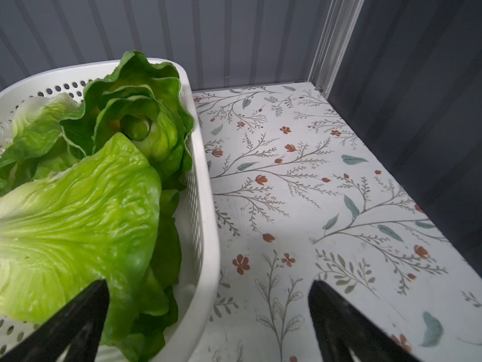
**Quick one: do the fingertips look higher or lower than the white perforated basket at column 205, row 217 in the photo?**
lower

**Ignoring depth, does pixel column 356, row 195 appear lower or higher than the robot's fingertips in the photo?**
higher

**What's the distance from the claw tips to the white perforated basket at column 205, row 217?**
47 mm

